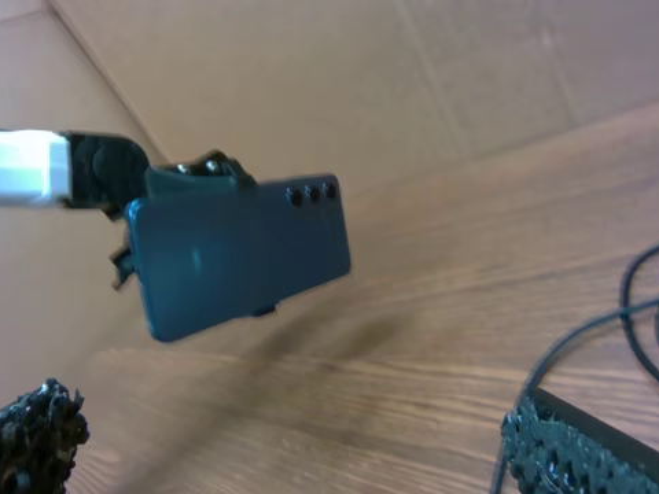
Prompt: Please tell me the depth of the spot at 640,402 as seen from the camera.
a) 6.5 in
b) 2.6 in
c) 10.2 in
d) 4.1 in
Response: c)

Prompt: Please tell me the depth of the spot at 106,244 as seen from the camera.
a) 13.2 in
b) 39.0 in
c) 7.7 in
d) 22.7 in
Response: b)

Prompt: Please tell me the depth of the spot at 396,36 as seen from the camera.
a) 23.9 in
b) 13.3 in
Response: a)

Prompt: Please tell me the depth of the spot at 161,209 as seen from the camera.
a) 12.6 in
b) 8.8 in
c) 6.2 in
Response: b)

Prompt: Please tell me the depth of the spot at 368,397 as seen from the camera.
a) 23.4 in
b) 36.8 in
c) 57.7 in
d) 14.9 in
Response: d)

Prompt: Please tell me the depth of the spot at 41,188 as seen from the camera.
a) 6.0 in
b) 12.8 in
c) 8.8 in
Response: b)

